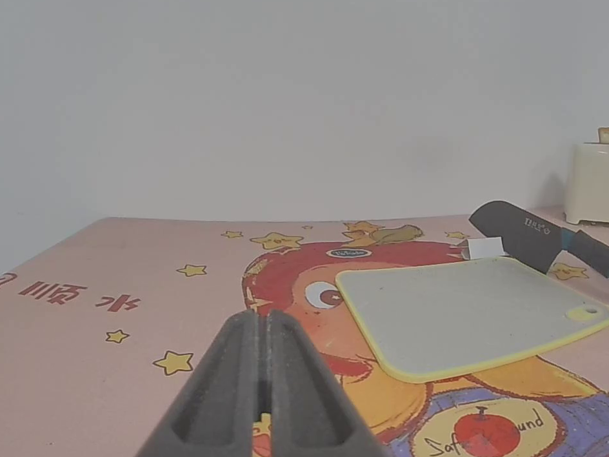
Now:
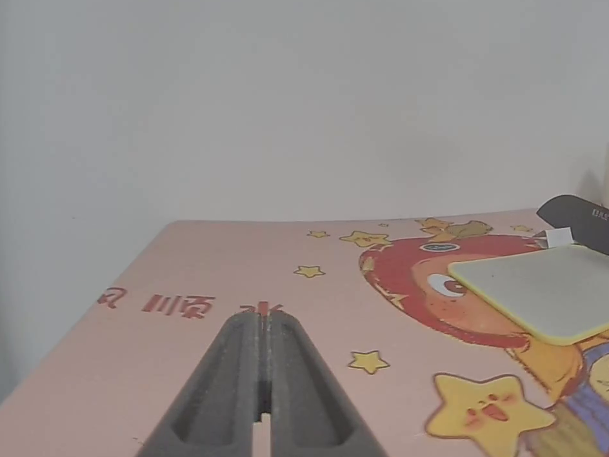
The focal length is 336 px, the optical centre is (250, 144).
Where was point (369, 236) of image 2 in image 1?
[282, 238]
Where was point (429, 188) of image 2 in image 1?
[362, 190]
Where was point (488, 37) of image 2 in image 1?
[431, 32]
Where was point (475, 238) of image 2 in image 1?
[396, 244]
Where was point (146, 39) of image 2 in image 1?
[80, 43]
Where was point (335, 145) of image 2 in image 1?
[259, 145]
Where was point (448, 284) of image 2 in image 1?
[325, 294]
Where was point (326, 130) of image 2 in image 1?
[249, 129]
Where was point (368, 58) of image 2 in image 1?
[295, 56]
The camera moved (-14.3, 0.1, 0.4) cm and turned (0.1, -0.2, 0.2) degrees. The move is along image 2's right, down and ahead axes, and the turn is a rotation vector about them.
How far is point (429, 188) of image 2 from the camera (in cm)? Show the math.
Same point in image 1: (362, 190)
Lens distortion: too large to triangulate
Depth ≈ 63.3 cm
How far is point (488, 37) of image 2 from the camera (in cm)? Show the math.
Same point in image 1: (431, 32)
Lens distortion: too large to triangulate
Depth ≈ 62.7 cm
